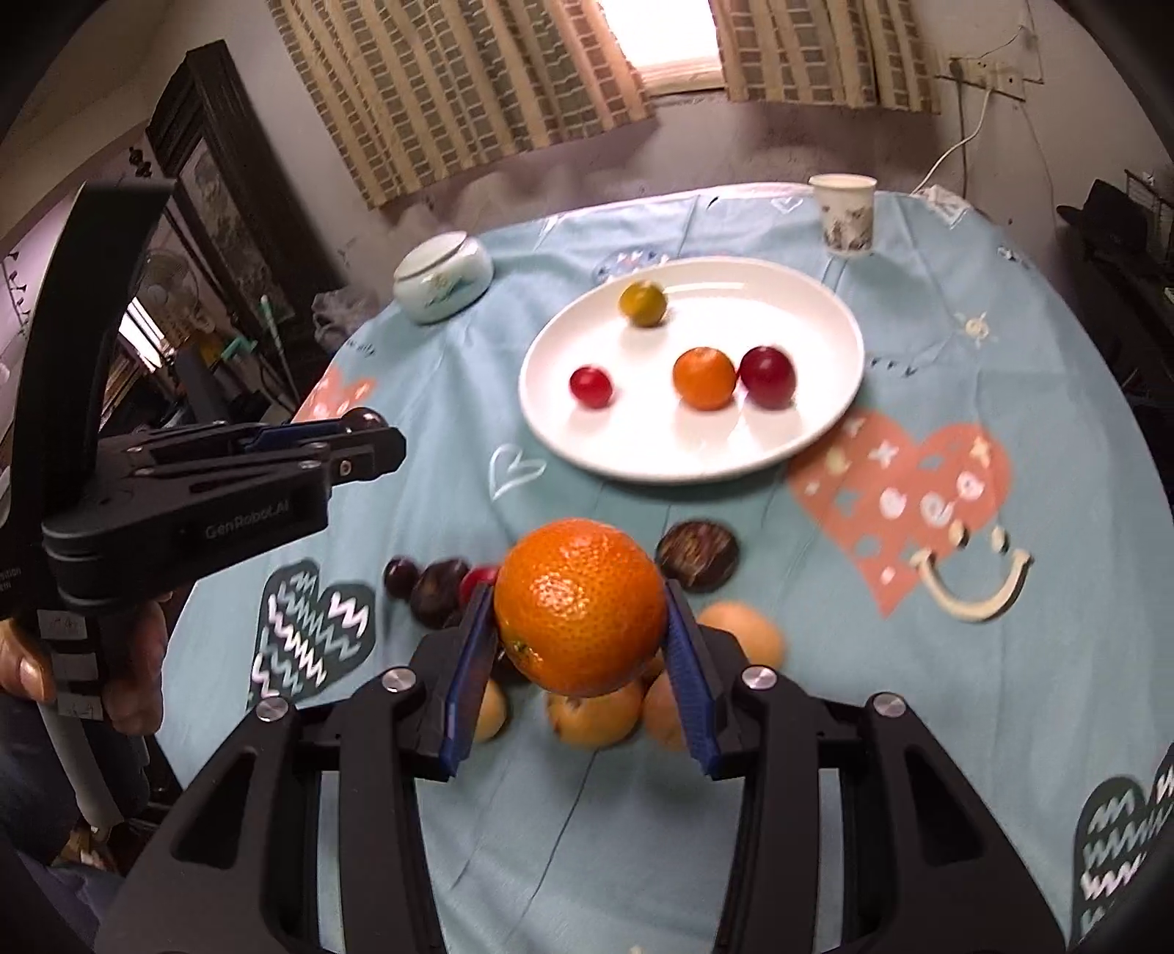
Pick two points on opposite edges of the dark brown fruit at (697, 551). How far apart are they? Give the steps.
True size ≈ 4.1 cm
Endpoints: (669, 529), (730, 578)
Size in pixels = √((730 − 669)² + (578 − 529)²) = 78 px
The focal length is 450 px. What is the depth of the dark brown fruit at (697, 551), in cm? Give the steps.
Depth = focal length × true size / size in pixels = 450 × 4.1 / 78 = 23.7 cm
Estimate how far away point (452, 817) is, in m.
0.180
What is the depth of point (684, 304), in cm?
37.4
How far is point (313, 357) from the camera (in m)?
1.480
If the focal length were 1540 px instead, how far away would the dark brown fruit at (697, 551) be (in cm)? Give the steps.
Depth = focal length × true size / size in pixels = 1540 × 4.1 / 78 = 80.9 cm
